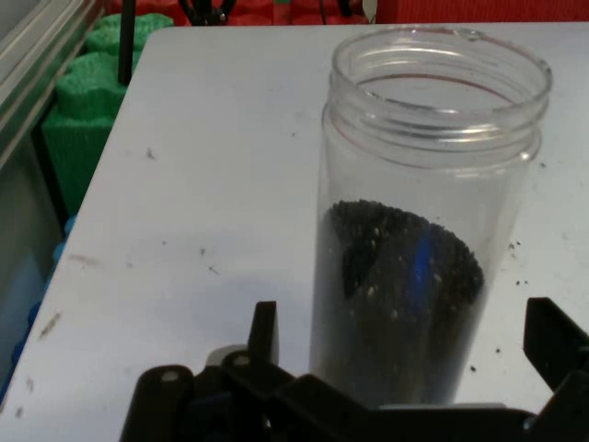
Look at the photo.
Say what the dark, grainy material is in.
The dark, grainy material is in the clear jar.
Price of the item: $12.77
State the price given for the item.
The item's price is $12.77.
The lidless upright jar located at column 419, row 230 or point column 58, row 283: which one is farther away from the camera?
Point column 58, row 283
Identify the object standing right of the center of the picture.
It is a clear, open jar with a threaded rim.
So is point column 524, row 137 further from the camera than 24 centimetres, would you say?
No
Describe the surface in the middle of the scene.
It is a flat white surface with some dark specks and smudges on it.
